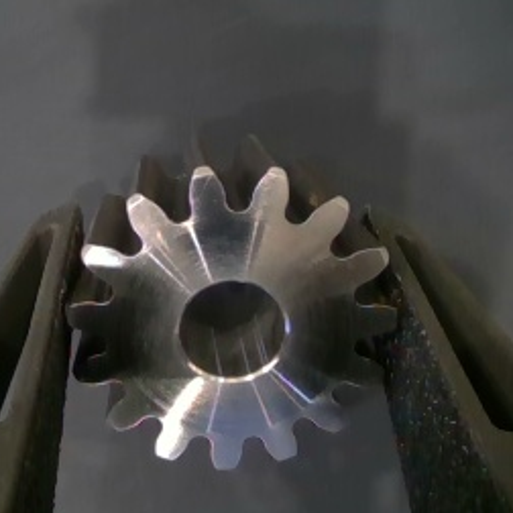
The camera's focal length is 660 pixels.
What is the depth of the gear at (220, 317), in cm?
10.0
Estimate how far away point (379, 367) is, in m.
0.103
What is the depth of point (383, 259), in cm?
9.9
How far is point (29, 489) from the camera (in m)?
0.074
